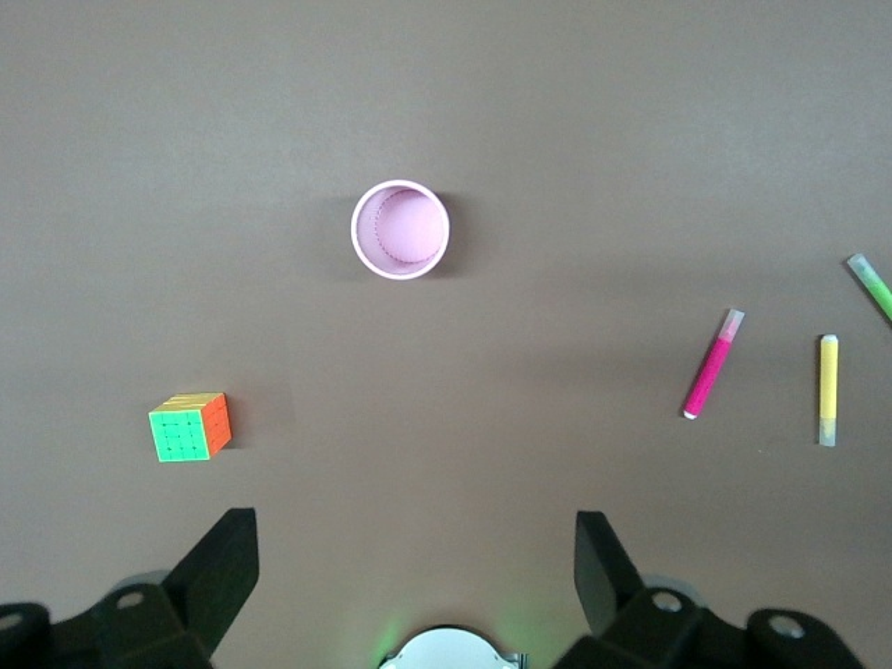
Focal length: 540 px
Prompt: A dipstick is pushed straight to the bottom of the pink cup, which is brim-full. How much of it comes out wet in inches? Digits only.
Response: 4

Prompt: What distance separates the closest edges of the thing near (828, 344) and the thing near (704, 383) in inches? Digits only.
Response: 4

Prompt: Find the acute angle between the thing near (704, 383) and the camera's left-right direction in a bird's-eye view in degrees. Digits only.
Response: 71

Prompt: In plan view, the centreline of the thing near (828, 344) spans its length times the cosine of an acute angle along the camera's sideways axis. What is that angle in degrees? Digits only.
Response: 82

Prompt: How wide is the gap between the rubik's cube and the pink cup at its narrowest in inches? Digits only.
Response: 10

